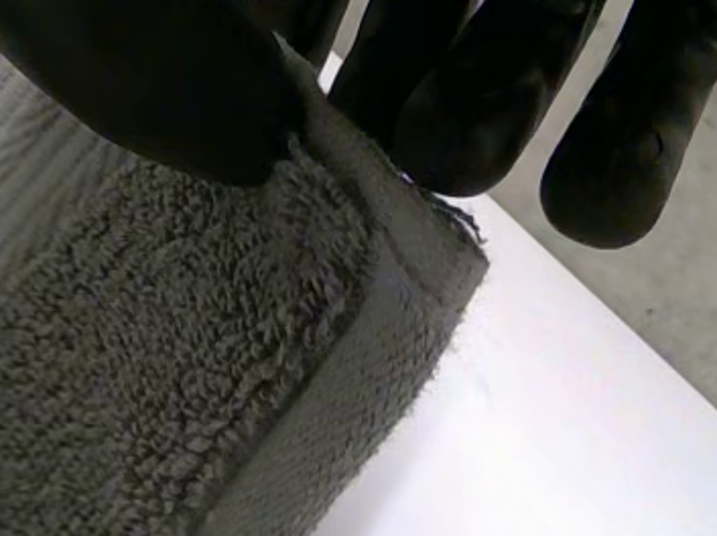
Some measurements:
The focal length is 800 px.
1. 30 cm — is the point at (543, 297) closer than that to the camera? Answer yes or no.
No.
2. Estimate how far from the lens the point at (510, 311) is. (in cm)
Approximately 47.1 cm.
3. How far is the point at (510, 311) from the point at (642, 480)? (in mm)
Roughly 116 mm in a straight line.
